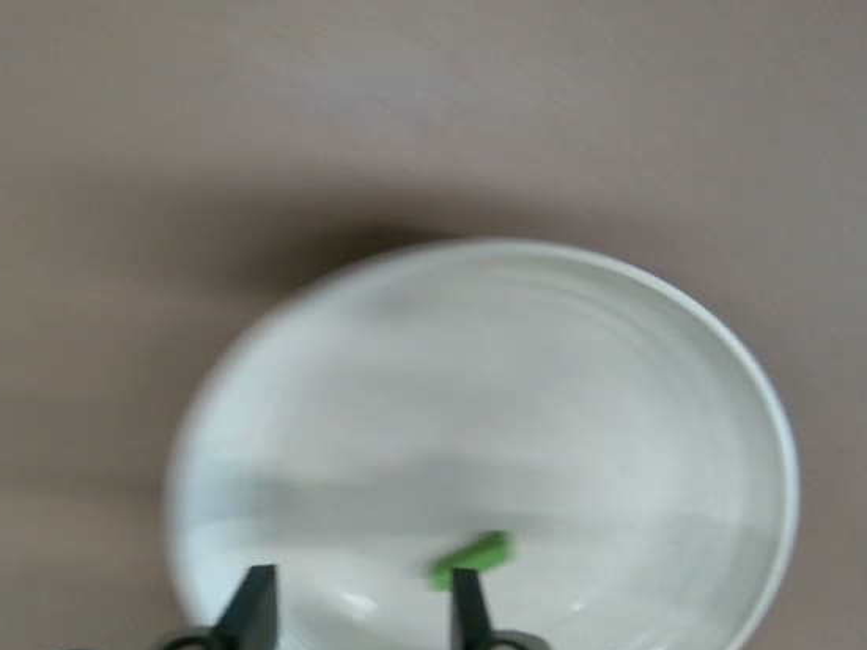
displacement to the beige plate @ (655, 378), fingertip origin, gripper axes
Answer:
3.6 inches right, 2.2 inches up and 1.6 inches forward
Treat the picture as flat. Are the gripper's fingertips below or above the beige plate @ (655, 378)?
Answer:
below
